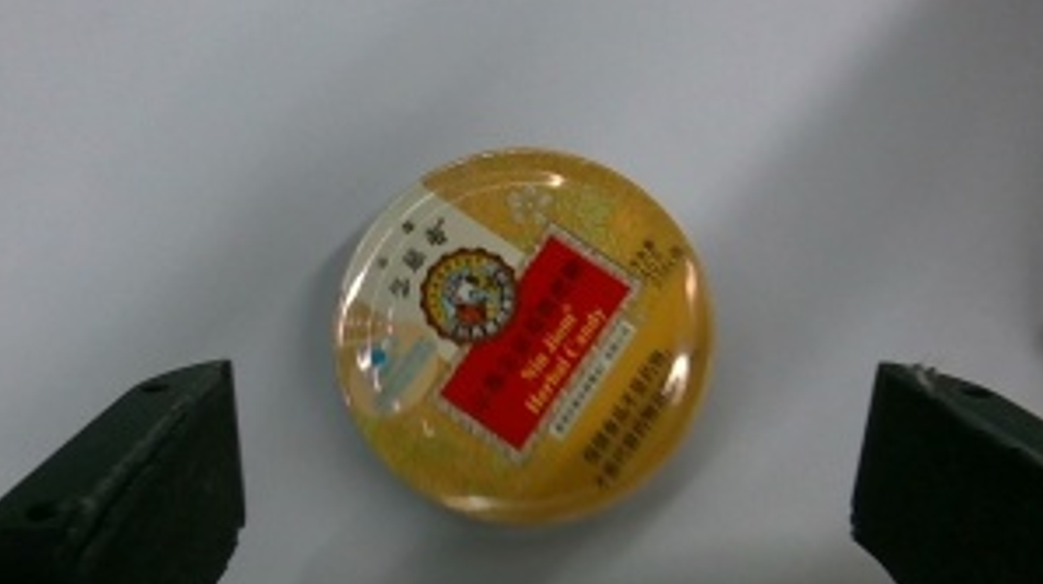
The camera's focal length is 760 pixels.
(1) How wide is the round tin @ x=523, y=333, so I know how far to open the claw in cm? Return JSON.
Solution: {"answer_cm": 7.0}
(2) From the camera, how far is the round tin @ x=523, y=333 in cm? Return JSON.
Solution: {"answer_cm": 14.0}
